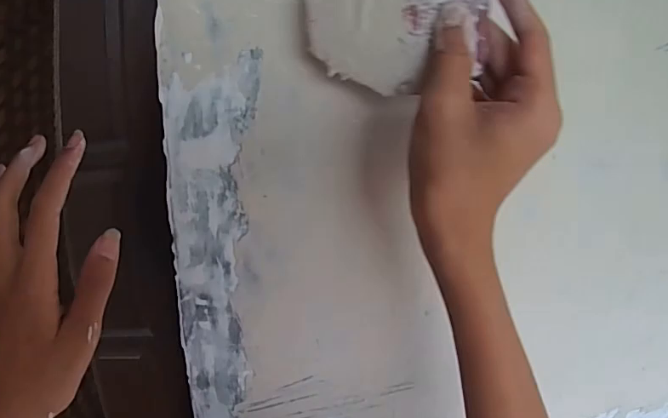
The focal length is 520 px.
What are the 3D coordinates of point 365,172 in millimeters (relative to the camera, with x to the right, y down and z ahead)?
(20, -24, 343)

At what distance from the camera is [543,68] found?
0.235 metres

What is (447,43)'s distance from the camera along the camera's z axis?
249 mm

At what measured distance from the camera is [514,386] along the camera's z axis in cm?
25.3

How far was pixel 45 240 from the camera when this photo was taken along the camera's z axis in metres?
0.243

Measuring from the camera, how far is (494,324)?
0.253m

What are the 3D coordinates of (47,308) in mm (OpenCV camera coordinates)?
(-149, 46, 240)

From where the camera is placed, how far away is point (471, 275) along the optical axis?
25.1 cm

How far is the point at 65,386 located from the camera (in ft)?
0.797

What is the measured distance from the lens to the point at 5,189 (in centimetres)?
24.9

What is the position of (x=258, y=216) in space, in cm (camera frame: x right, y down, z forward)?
(-5.1, 0.4, 35.2)

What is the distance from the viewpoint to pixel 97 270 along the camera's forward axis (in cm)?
26.3
